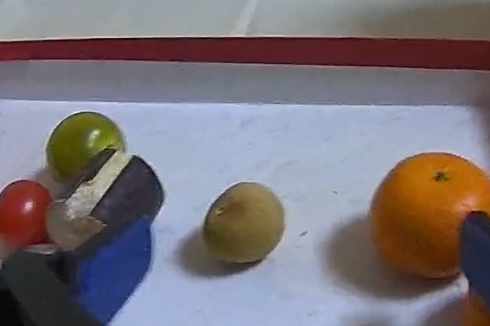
**Question:** camera to the stray green fruit at x=244, y=225 distance pls
Answer in cm.
**Answer:** 19.2

**Question:** Any idea how wide the stray green fruit at x=244, y=225 is? Answer in cm.
**Answer:** 3.0

